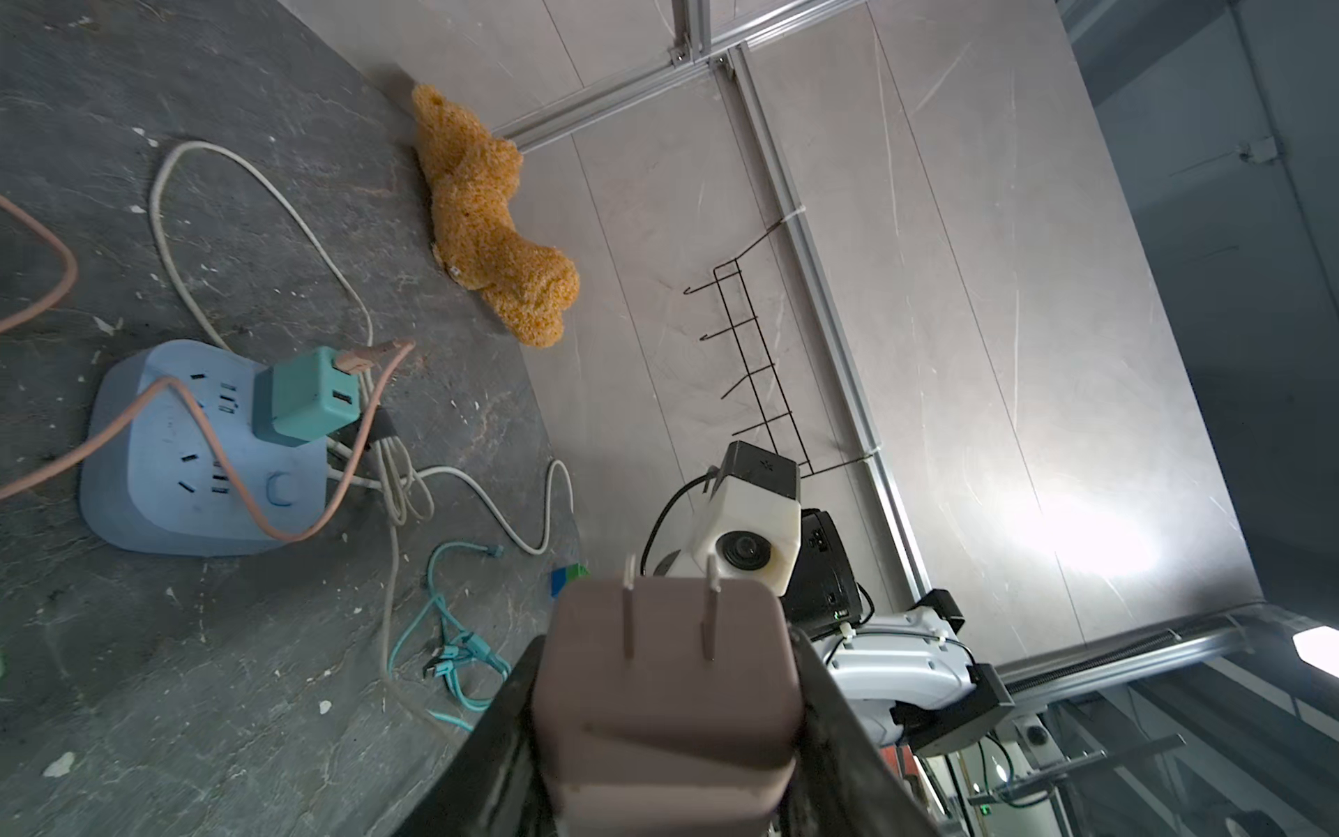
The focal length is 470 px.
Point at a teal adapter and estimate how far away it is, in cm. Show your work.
Location: (304, 390)
Edges: (287, 361), (318, 438)
Apparent size = sqrt((318 - 287)^2 + (438 - 361)^2) = 83 px
Real size: about 4.4 cm
Depth = focal length * real size / apparent size = 470 * 4.4 / 83 = 24.9 cm
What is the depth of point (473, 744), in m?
0.068
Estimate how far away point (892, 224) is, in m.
0.713
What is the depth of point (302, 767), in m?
0.257
